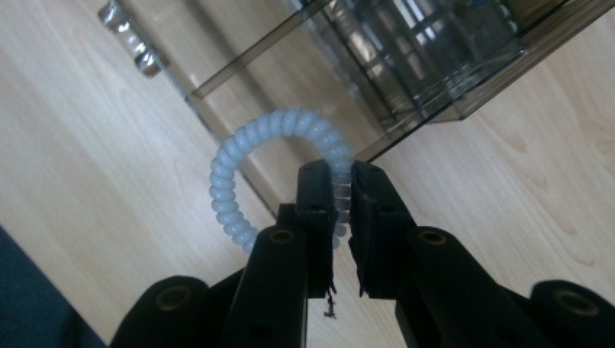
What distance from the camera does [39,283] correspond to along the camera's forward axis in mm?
255

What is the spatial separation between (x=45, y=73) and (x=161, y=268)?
15.9cm

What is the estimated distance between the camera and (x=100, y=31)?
215 millimetres

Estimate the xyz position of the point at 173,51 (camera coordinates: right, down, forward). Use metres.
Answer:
(-0.093, -0.085, 0.219)

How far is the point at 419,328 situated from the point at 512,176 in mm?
234

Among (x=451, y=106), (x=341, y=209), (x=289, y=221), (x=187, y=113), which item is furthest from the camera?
(x=187, y=113)

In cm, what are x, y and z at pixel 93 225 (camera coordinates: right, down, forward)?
(-15.6, 3.8, 22.8)

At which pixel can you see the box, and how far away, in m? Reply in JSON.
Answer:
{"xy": [414, 50], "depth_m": 0.229}

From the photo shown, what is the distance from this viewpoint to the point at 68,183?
224mm

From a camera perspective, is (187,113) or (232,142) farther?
(187,113)

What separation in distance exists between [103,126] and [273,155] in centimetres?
12.2

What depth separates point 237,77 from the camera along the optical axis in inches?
8.88

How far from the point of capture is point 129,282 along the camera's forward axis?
0.767ft

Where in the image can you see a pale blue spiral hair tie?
[226,170]

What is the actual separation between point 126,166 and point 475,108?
0.223 meters

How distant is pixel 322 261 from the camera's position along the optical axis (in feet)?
0.259

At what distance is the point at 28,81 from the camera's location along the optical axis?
0.215 metres

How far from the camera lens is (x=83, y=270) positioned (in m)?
0.230

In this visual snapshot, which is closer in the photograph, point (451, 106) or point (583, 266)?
point (451, 106)
